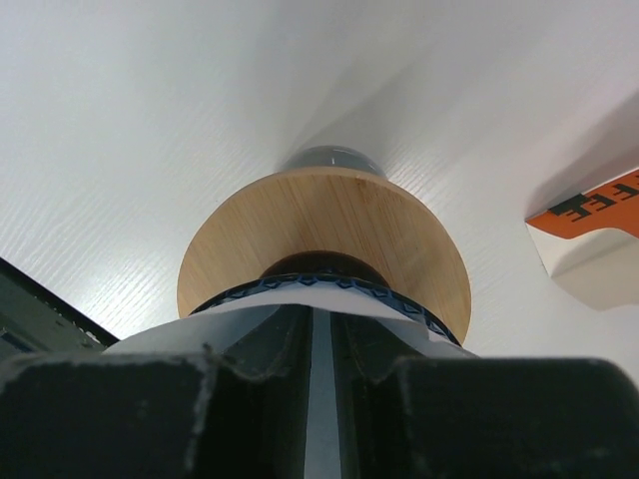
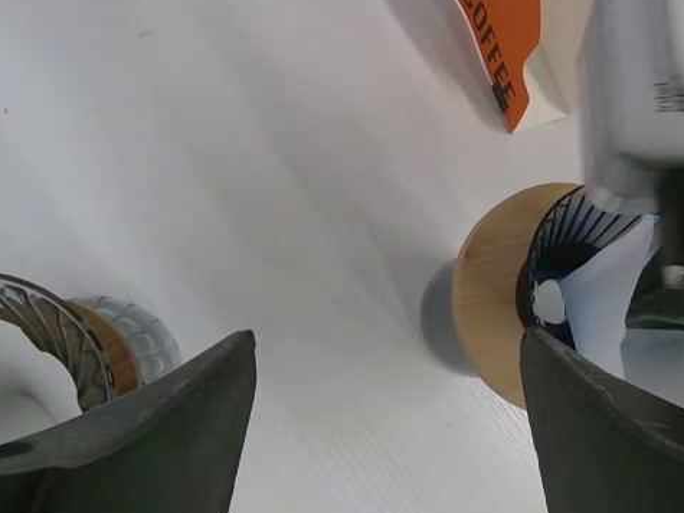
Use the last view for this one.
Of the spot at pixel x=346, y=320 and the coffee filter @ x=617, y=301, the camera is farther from the spot at pixel x=346, y=320.
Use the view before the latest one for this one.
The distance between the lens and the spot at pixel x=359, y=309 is 0.102 m.
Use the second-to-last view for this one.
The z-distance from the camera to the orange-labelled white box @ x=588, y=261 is 0.293 m.
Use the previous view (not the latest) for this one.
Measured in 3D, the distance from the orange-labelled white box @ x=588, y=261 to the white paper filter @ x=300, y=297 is 0.281 m.
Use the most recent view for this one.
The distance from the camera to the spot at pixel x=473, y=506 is 0.388 m.
